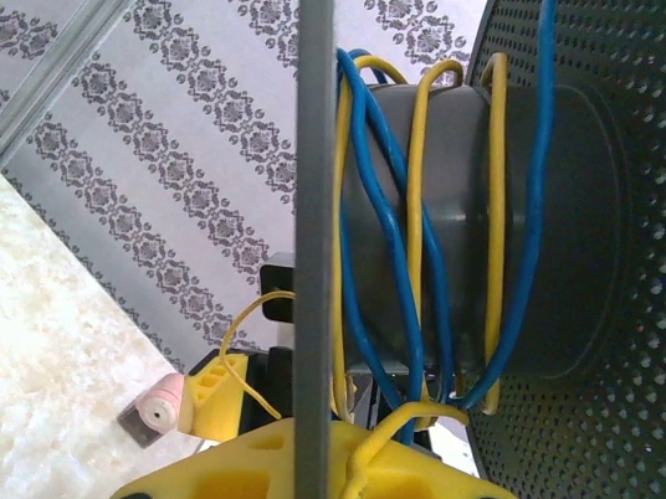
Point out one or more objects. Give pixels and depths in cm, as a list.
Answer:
- pink roll (158, 409): 60.2 cm

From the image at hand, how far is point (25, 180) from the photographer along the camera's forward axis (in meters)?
0.809

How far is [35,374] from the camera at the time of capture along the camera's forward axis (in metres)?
0.573

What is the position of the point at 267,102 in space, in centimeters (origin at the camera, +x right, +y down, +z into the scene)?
(-9.6, -21.5, 72.0)

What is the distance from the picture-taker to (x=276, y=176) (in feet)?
2.443

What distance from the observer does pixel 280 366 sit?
32.2 centimetres

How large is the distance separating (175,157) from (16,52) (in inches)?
10.11

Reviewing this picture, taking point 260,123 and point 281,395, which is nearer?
point 281,395

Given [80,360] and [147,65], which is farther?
[147,65]

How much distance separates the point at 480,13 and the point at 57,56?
61.2 cm

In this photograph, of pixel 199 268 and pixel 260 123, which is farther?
pixel 199 268

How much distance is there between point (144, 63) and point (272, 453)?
779 mm

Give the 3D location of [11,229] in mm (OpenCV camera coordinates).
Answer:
(-472, -30, 693)

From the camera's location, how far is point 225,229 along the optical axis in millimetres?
777

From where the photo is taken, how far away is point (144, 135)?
2.495 feet

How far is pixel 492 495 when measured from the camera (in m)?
0.065

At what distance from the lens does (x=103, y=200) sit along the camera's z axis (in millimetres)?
798

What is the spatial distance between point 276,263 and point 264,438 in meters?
0.248
